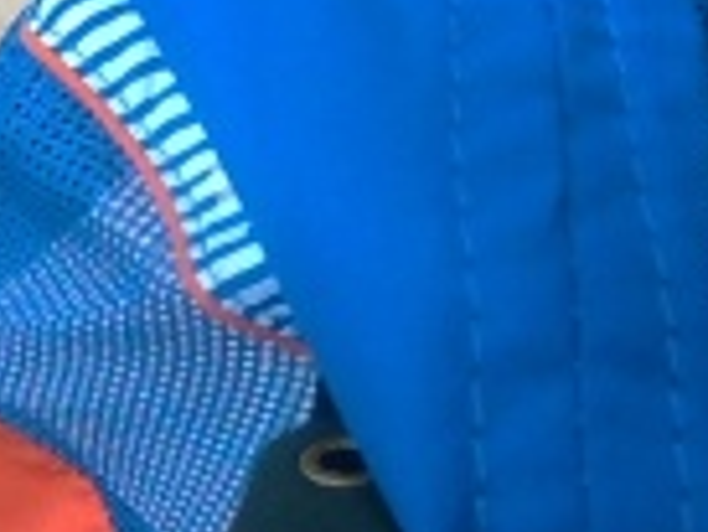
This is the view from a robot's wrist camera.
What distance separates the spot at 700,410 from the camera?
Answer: approximately 7.3 cm
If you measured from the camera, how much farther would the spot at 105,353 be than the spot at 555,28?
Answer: approximately 3.5 cm
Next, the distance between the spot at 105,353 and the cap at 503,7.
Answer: approximately 5.8 cm
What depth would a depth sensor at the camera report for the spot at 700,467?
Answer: approximately 7.2 cm
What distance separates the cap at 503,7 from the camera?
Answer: approximately 8.4 cm
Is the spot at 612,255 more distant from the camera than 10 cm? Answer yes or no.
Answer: no
